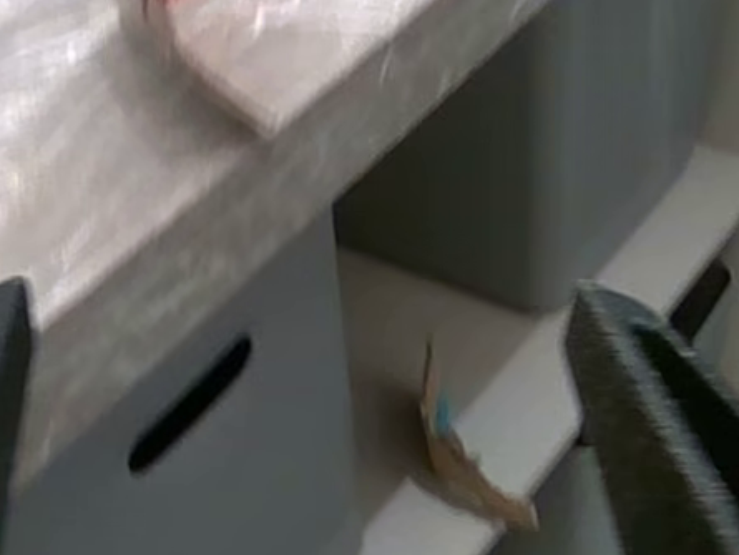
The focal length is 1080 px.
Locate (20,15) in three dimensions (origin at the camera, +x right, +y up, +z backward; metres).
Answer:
(-0.122, 0.092, -0.372)

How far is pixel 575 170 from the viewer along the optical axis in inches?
28.55

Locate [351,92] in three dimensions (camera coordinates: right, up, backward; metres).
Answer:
(-0.006, 0.052, -0.316)

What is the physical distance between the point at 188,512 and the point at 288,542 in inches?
4.45

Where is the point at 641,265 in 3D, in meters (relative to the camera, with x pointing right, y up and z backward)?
(0.201, 0.007, -0.854)

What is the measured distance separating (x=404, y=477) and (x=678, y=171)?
1.183 feet

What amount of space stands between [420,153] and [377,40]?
0.419 m

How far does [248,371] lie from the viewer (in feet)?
1.571

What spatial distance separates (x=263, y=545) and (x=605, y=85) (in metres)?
0.366

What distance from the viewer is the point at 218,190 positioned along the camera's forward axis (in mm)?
281

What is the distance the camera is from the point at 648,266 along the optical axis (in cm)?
85.4

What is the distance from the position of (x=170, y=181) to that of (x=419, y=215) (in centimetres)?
50.6

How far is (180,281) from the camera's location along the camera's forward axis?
0.278m

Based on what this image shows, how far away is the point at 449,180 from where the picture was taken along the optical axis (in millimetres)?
741

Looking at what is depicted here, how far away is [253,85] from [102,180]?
52 mm

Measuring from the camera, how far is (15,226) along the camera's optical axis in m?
0.277

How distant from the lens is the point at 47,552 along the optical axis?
0.393 m

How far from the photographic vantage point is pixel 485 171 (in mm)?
718
